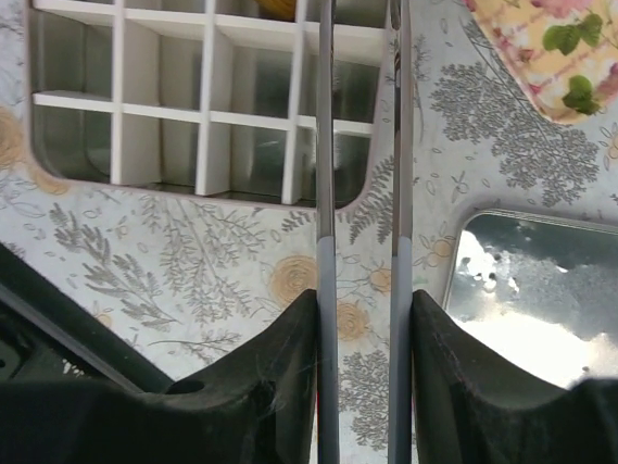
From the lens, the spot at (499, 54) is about 26.3 centimetres away.
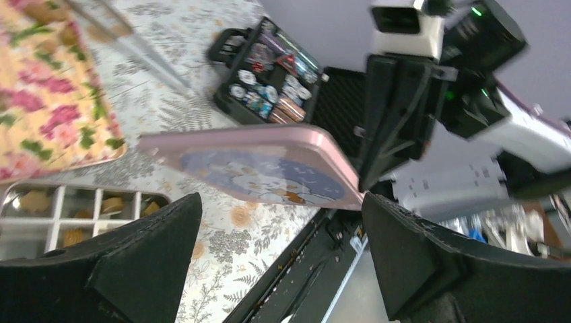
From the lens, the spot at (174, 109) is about 54.7 centimetres away.
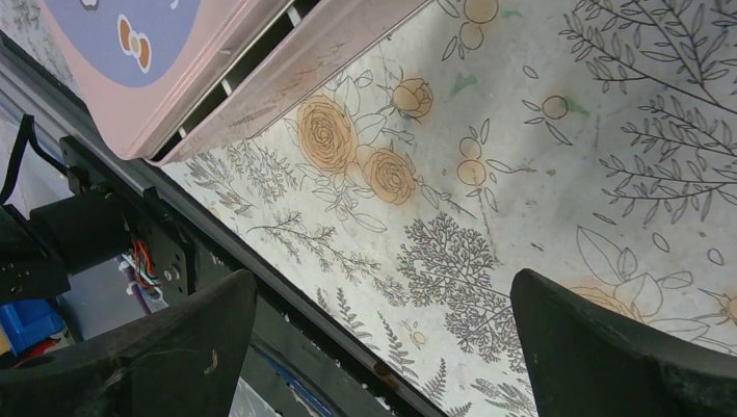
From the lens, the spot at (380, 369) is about 27.8 centimetres away.
